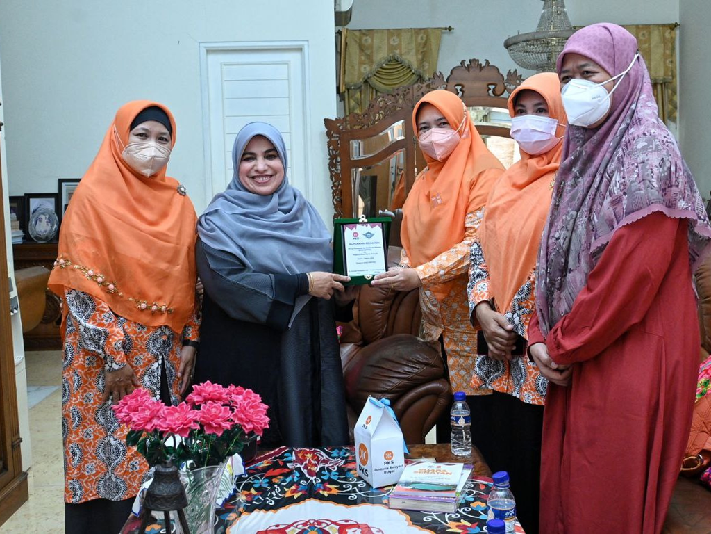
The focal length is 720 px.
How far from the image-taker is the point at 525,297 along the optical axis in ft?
6.36

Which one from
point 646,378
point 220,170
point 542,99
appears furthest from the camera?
point 220,170

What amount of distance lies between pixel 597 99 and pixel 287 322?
1.07 metres

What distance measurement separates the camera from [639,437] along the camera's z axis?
1.55 m

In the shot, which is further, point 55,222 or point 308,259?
point 55,222

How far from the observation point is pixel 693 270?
5.26 feet

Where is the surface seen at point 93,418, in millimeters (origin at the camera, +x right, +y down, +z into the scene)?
(-764, 442, 2119)

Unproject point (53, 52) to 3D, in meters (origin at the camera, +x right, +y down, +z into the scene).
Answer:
(-2.07, -1.47, 4.99)

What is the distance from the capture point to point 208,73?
193 inches

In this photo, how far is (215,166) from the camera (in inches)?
195

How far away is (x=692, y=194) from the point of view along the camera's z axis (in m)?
1.52

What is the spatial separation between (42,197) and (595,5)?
5.79 meters

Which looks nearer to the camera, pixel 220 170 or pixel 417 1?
pixel 220 170

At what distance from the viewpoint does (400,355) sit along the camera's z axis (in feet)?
8.44

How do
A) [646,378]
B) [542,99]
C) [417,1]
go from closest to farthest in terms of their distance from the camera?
[646,378] < [542,99] < [417,1]

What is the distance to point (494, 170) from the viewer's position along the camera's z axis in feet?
7.81

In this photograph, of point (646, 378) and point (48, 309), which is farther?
point (48, 309)

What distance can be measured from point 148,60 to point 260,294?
130 inches

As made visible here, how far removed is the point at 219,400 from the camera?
4.80ft

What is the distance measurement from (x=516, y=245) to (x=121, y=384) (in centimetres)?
119

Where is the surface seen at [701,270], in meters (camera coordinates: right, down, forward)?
(1.14, 0.01, 2.36)

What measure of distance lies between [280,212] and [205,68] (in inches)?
116

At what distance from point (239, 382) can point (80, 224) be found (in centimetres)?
65
